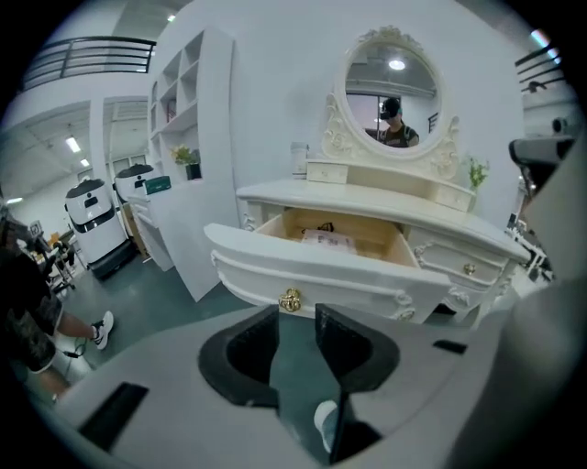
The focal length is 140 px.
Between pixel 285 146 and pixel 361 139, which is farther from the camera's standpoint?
pixel 285 146

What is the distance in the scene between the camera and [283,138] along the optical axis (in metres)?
0.680

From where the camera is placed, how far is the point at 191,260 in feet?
2.500

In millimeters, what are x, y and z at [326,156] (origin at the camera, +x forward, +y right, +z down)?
(608, 148, -382)

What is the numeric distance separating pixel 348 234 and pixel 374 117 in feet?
1.926

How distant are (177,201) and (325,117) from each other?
87.8cm

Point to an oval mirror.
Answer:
[392, 92]

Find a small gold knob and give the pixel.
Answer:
(291, 299)

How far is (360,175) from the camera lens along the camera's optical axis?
0.537 meters

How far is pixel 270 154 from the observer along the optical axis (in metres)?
0.754

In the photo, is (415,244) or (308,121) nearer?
(415,244)

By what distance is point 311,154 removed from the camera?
630mm

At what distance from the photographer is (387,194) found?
425 mm

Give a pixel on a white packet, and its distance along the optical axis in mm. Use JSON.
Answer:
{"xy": [329, 241], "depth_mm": 386}

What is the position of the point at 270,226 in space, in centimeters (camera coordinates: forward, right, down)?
(34.5, -6.4, -2.1)

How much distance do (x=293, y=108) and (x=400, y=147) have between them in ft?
1.857

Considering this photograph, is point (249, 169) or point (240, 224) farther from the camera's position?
point (240, 224)

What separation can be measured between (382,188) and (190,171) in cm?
127.8

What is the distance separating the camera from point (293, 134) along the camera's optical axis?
648mm

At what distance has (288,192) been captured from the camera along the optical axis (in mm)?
353
